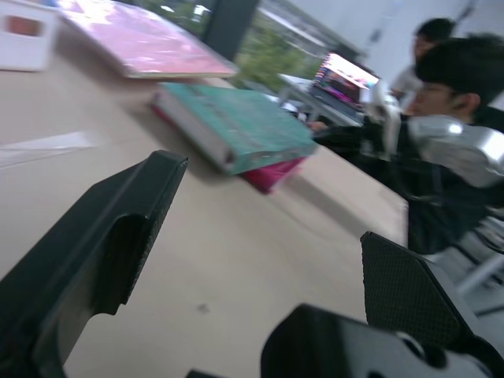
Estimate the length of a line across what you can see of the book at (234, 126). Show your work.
Physical span ~ 17.5 cm
Endpoints: (178, 83), (282, 162)
Apparent span = sqrt((282 - 178)**2 + (162 - 83)**2) = 131 px
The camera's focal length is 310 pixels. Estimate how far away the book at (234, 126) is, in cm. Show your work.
Distance = focal length * physical span / apparent span = 310 * 17.5 / 131 = 41.4 cm
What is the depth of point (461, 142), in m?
0.384
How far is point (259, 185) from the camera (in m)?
0.408
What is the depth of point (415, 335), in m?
0.074
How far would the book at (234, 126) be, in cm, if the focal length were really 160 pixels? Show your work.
Distance = focal length * physical span / apparent span = 160 * 17.5 / 131 = 21.4 cm
